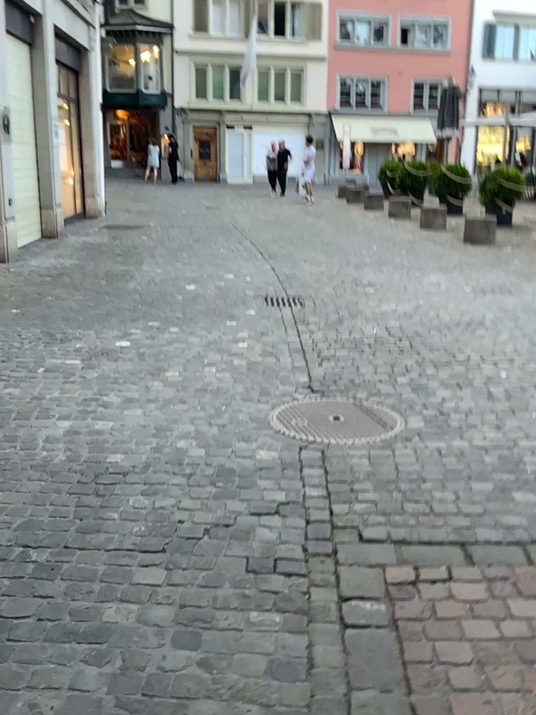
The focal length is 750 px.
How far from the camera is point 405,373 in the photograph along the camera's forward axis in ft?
15.6

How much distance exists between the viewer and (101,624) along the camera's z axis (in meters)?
2.18

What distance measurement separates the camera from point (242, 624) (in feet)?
7.24

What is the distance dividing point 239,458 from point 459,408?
1349mm

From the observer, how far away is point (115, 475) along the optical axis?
10.4ft

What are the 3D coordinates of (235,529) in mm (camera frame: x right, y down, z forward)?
(-117, 628, 2785)

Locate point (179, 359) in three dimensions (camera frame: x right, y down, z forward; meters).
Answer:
(-0.59, 0.01, 4.98)

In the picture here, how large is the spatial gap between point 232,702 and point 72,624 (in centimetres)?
55

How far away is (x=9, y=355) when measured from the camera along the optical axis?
4899 millimetres

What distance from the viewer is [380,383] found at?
4.55 meters

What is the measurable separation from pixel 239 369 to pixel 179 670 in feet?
9.57

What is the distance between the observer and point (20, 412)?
3.89 metres

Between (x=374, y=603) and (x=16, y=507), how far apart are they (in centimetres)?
140

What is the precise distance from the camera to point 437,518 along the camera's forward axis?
2.87 meters

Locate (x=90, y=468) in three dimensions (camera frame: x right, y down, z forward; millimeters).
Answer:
(-756, 474, 3243)

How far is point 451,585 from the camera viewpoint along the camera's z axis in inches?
94.9
